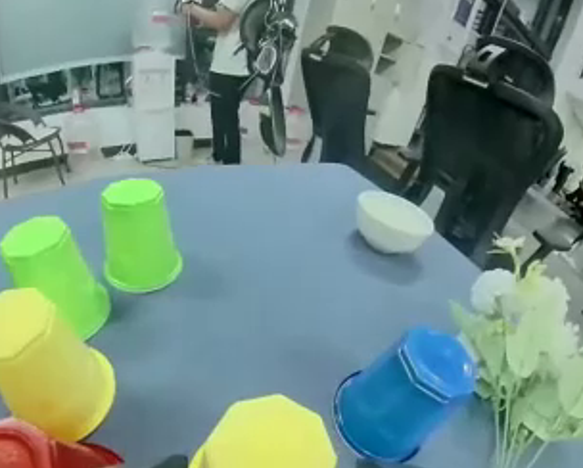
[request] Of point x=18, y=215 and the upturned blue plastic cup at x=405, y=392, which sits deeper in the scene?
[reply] point x=18, y=215
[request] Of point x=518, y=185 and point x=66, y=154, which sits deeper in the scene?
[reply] point x=66, y=154
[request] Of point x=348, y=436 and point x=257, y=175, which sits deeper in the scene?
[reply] point x=257, y=175
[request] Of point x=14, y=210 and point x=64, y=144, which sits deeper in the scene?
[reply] point x=64, y=144
